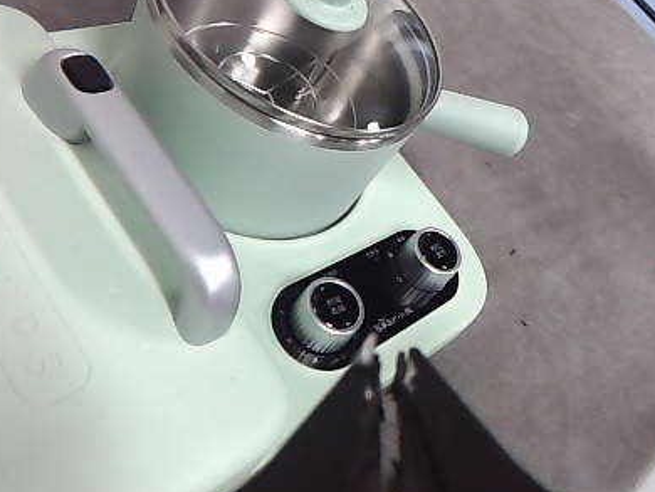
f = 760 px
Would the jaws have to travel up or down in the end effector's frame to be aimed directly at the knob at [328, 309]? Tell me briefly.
The gripper should go down.
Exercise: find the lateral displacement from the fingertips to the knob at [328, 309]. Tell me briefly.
Just about 3.2 cm to the left.
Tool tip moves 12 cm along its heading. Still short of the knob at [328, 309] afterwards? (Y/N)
Y
